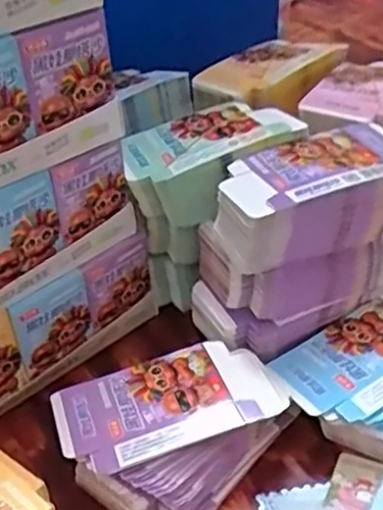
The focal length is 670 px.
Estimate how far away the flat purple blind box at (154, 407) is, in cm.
46.9
